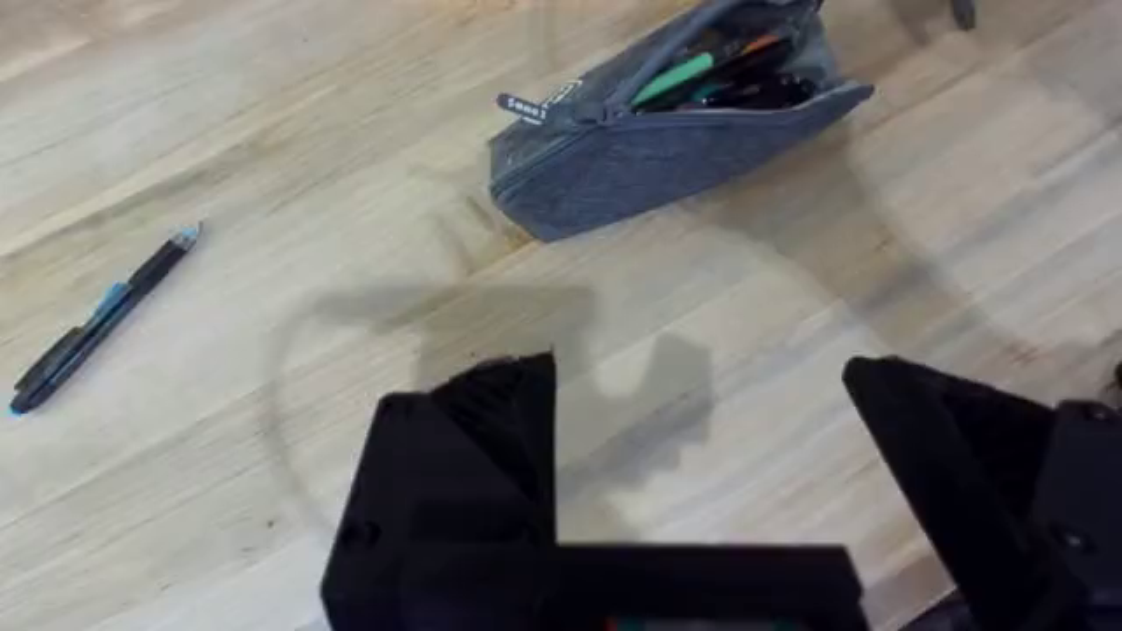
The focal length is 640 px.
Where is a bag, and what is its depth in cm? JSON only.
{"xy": [602, 156], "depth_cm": 35.2}
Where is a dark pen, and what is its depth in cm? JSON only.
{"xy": [63, 358], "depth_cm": 36.6}
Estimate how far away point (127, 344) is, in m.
0.38
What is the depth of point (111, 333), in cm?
37.6
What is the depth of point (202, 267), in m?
0.39
